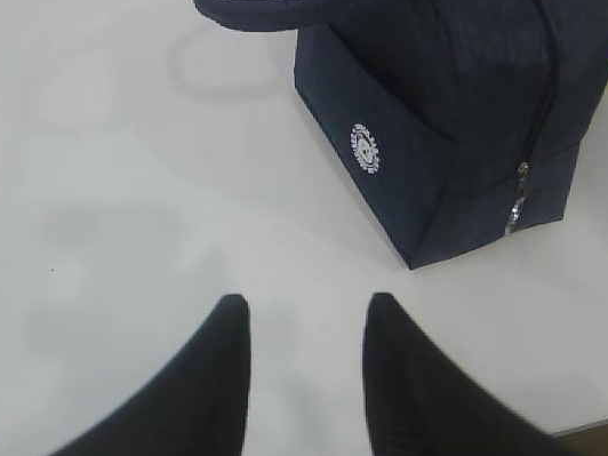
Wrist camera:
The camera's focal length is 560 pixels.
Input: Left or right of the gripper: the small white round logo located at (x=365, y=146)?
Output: For the small white round logo located at (x=365, y=146), it's right.
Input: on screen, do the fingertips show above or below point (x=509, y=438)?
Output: The fingertips appear above point (x=509, y=438) in the frame.
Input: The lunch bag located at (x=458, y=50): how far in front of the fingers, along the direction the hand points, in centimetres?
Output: 17.4 cm forward.
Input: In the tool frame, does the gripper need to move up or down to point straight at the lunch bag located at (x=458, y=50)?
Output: In the gripper's own frame, pointing straight at the lunch bag located at (x=458, y=50) requires the gripper to move up.
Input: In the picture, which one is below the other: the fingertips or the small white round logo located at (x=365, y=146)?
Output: In the picture, the fingertips are below the small white round logo located at (x=365, y=146).
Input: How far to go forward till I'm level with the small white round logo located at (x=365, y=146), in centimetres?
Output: 26.6 cm more.
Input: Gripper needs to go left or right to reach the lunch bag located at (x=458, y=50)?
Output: Right for the lunch bag located at (x=458, y=50).
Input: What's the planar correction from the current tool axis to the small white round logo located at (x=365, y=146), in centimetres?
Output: Aligning the claw with the small white round logo located at (x=365, y=146) in the gripper's own frame takes 4.3 cm right and 3.6 cm down.
